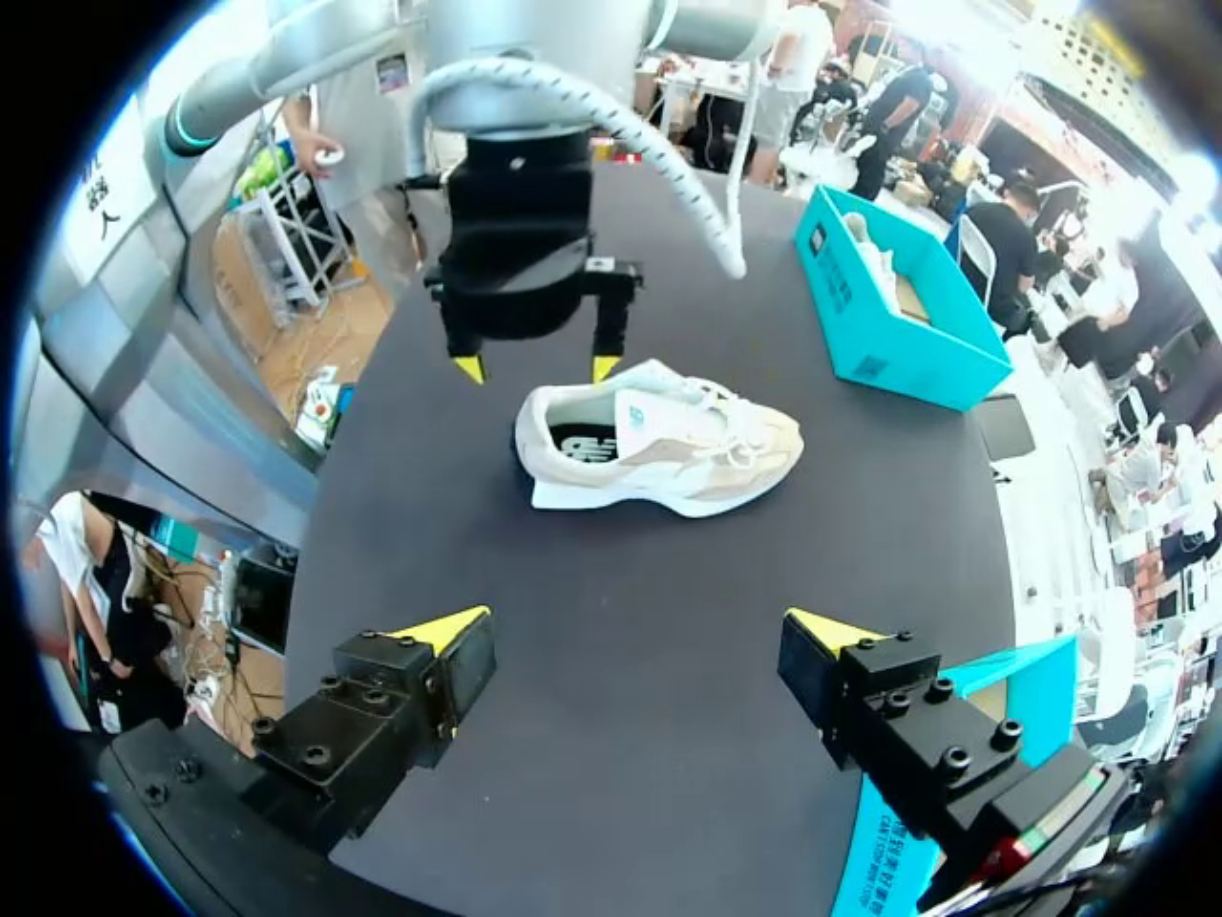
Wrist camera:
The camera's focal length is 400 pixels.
Question: In Hebrew reading order, which of the shoebox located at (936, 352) or the shoe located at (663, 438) would be read first?
Answer: The shoebox

Question: If the aim is to nudge the shoebox so it ends up nearer the shoe, should the gripper contact the shoebox on its left or right side from the camera's perspective?
Answer: Right

